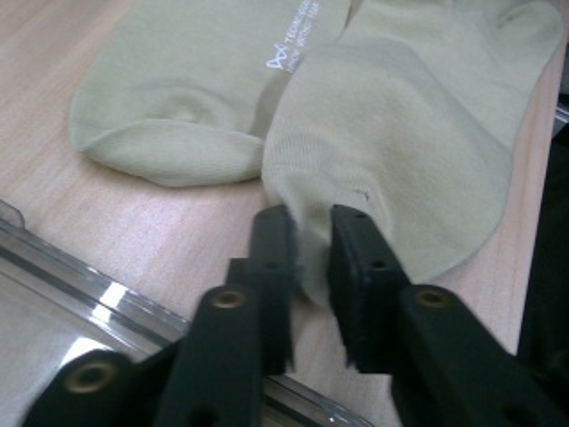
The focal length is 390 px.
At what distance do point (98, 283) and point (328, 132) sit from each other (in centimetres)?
7.3

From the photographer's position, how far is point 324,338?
105mm

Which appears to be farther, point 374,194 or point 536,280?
point 536,280

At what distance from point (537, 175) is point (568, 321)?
7.9 cm

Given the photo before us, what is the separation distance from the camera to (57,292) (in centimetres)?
9.4

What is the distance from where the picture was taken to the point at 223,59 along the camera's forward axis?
0.136m

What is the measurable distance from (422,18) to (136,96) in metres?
0.126

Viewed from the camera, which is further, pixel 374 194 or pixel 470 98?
pixel 470 98

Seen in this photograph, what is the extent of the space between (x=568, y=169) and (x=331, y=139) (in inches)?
7.48

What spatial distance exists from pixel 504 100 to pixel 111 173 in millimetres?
155

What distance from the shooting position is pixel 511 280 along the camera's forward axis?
127 millimetres

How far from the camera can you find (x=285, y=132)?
0.338 feet

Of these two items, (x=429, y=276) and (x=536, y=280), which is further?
(x=536, y=280)

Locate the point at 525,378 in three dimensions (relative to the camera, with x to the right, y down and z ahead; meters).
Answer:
(0.032, 0.022, 0.052)

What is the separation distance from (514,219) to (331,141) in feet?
0.256

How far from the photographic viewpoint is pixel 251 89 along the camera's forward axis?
0.134m

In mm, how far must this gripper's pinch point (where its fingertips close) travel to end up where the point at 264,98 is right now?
52

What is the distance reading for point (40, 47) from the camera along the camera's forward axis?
4.81 inches

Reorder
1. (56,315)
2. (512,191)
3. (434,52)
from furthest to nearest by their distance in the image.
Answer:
(434,52) → (512,191) → (56,315)

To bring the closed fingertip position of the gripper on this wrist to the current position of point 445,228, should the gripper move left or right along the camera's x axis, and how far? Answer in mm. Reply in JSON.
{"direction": "right", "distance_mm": 37}

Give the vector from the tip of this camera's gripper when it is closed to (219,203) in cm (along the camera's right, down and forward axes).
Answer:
(-2.6, -0.9, 0.2)

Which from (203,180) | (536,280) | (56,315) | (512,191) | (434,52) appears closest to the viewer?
(56,315)

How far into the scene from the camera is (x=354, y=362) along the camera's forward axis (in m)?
0.075

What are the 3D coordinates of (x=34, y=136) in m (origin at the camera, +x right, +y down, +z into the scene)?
(-0.074, -0.023, 0.110)

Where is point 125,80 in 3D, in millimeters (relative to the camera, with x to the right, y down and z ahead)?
(-52, -44, 124)

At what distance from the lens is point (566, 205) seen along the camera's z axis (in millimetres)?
203

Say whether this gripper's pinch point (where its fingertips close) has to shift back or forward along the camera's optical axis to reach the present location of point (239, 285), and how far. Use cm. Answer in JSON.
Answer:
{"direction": "back", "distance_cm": 4.2}
